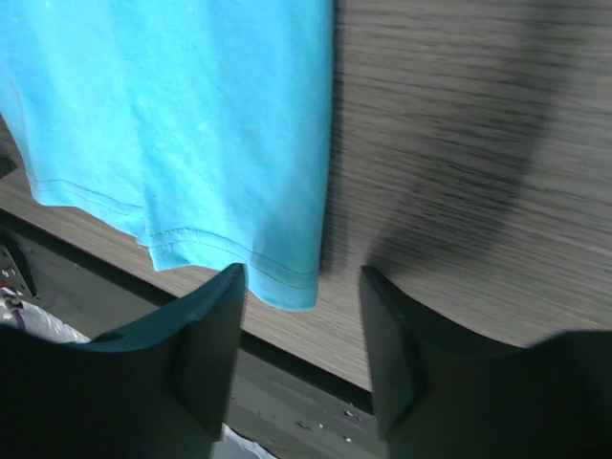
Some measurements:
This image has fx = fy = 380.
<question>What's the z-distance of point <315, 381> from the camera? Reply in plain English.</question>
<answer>Point <315, 381> sits about 21.2 centimetres away.</answer>
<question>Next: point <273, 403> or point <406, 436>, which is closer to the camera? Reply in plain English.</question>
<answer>point <406, 436></answer>
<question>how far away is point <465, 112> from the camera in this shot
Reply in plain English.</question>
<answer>The camera is 10.5 centimetres from point <465, 112>.</answer>
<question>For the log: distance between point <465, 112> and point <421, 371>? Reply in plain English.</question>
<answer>Roughly 7.2 centimetres.</answer>
